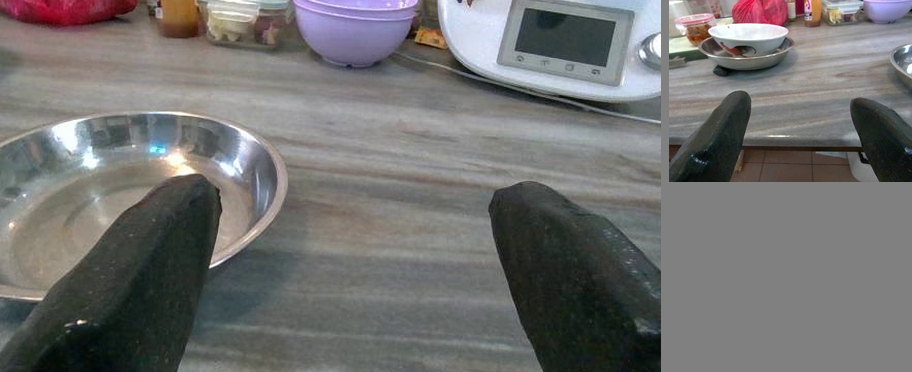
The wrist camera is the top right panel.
Input: Tell which is farther away: the point at (739, 50) or the point at (677, 6).
Output: The point at (677, 6)
Input: How far does the steel plate @ (747, 61) lie from the point of view of this shot, in cm?
Output: Roughly 25.8 cm
Input: Is the separation between the point at (725, 30) and the camera under 14 cm? Write 1 for yes and 0 for no.
Output: 0
Input: What is the Euclidean distance between the point at (798, 63) and the steel plate @ (747, 61), in cm?
Output: Roughly 9.6 cm
Input: Let me know the depth of the point at (871, 50). I need it in cm.
Output: Roughly 32.1 cm
Input: The point at (890, 157) is how far from the point at (739, 50), in cm?
Output: Roughly 26.2 cm
Input: Could you check which is nearer to the camera, the point at (766, 80) or the point at (890, 157)?
Output: The point at (890, 157)
Input: Estimate how far the point at (725, 30) lies from the point at (871, 50) in the physical scene. I need it in cm.
Output: Roughly 31.3 cm
